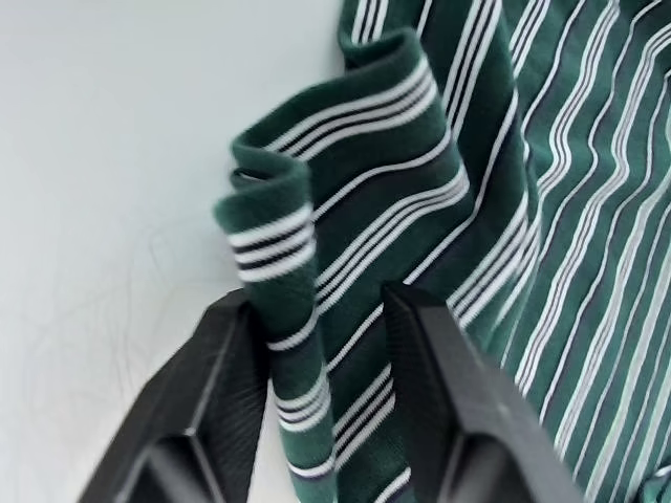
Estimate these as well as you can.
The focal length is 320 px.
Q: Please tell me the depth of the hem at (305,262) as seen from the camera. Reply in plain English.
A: I'd say 0.077 metres.
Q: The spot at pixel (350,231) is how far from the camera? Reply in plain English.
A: The camera is 0.100 metres from the spot at pixel (350,231).
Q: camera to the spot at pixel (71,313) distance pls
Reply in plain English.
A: Looks like 0.086 metres.
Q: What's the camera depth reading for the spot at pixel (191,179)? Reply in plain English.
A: Close to 0.090 metres.
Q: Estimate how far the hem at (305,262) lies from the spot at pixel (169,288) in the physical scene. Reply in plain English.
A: Estimated: 0.043 metres.
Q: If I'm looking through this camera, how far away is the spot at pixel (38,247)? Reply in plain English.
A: Maybe 0.082 metres.
